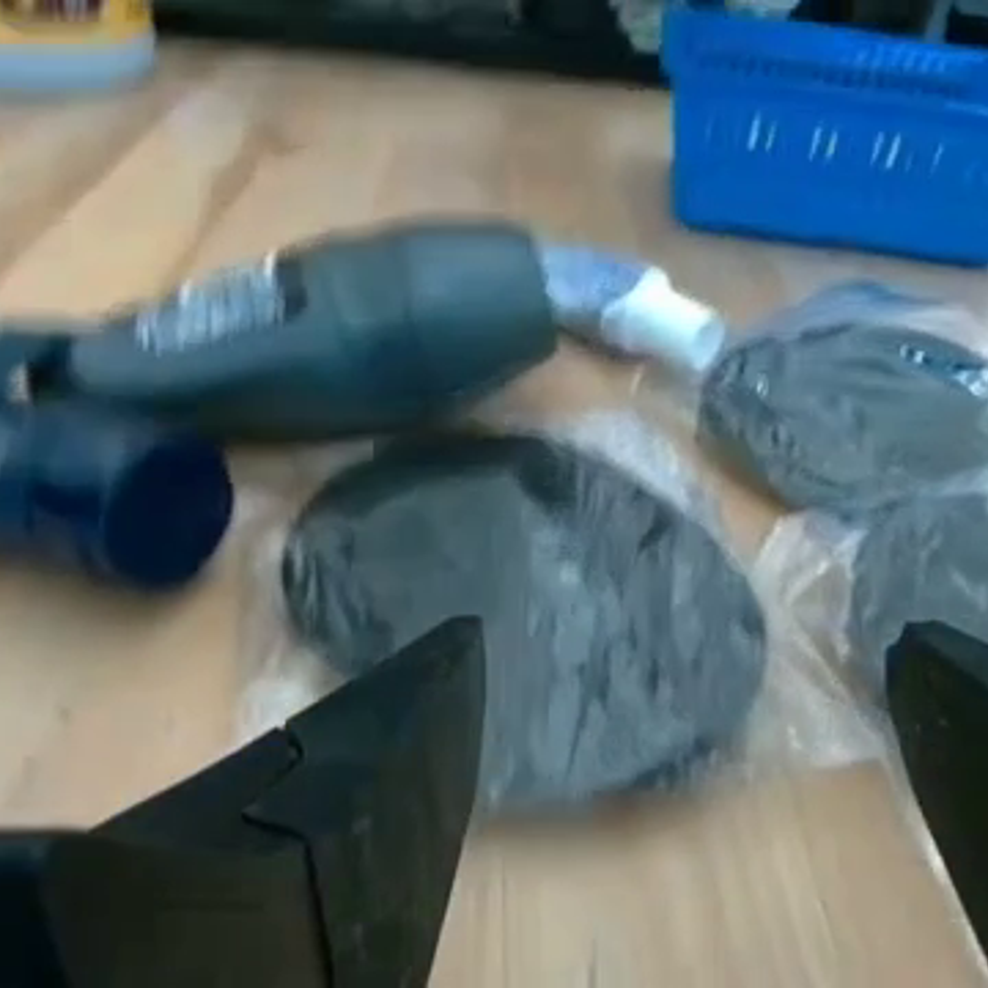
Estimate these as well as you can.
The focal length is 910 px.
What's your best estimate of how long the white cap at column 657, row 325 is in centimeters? 2.9 cm
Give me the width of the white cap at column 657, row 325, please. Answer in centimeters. 1.9 cm
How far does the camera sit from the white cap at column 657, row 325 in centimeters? 23.6 cm
